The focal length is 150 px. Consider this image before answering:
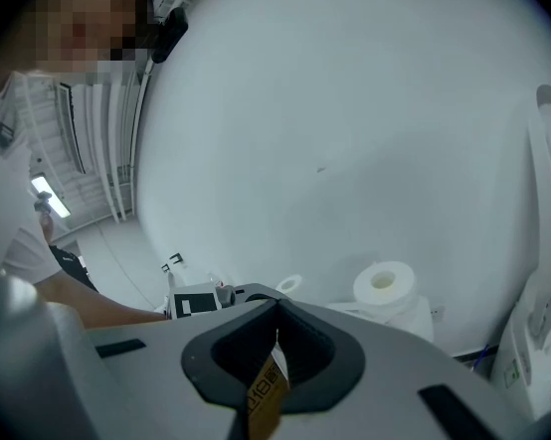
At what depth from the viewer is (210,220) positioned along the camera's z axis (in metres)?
0.851

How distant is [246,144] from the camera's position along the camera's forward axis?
0.538 metres

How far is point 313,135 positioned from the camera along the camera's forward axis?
39.7 centimetres

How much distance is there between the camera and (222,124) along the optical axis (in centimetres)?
57.4

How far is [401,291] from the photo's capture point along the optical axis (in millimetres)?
160

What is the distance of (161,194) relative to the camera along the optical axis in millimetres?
1250

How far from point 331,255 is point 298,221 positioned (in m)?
0.163

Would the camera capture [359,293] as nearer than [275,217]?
Yes

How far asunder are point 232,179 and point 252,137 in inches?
7.99

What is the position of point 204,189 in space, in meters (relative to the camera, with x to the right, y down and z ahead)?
(-0.393, -0.172, 0.787)

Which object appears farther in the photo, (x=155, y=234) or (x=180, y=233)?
(x=155, y=234)

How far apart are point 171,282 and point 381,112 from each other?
161.0cm

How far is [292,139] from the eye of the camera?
1.428ft

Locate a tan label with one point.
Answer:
[261, 401]

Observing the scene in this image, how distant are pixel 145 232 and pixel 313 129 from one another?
3.561 m

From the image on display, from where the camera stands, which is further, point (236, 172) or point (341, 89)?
point (236, 172)

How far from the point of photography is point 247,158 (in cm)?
55.7

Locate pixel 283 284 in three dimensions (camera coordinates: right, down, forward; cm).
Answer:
(2.1, 16.7, 36.7)
